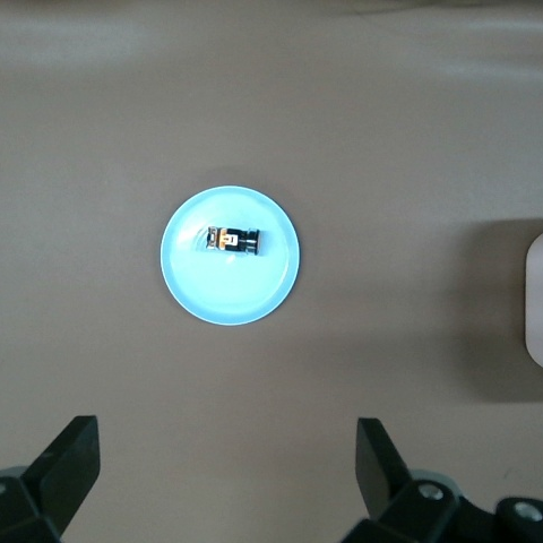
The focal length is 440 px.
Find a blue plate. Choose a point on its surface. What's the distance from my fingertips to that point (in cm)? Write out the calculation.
Where the fingertips would meet: at (227, 442), depth: about 16.4 cm
Blue plate: at (224, 287), depth: about 60.4 cm
Ahead = object depth - fingertip depth = 60.4 - 16.4 = 44.0 cm
Right of the fingertips: about -3.1 cm
Down from the fingertips: about -4.6 cm
Total distance = sqrt(ahead^2 + right^2 + down^2) = sqrt(44.0^2 + (-3.1)^2 + (-4.6)^2) = 44.3 cm
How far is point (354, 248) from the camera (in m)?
0.605
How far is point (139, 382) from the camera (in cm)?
61.4
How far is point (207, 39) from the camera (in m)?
0.590
